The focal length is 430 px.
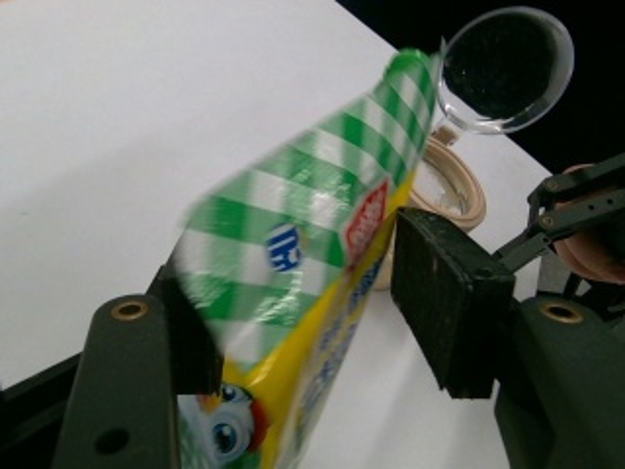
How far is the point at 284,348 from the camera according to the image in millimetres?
77

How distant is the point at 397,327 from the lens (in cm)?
32.3

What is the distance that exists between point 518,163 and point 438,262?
1.795 feet

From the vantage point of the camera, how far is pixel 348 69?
498mm

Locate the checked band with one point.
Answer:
[299,235]

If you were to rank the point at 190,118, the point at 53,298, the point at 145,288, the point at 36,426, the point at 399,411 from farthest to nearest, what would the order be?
the point at 190,118 > the point at 399,411 > the point at 145,288 > the point at 53,298 > the point at 36,426

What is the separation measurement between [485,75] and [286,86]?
19.5 cm

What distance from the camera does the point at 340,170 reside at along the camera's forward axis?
0.090 meters

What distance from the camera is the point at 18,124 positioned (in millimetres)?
257

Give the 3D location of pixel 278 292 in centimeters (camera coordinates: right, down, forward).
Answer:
(-0.7, 1.1, 8.0)

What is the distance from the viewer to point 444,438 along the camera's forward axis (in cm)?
29.0

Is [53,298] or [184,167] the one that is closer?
[53,298]

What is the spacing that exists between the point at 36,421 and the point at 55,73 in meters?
0.311

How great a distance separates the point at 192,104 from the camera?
0.344m

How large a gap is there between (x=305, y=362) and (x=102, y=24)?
0.376 meters

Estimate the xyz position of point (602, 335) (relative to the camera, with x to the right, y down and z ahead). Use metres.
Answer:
(0.045, 0.016, 0.069)

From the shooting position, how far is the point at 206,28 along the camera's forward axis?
1.348 feet

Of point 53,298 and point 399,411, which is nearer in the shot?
point 53,298
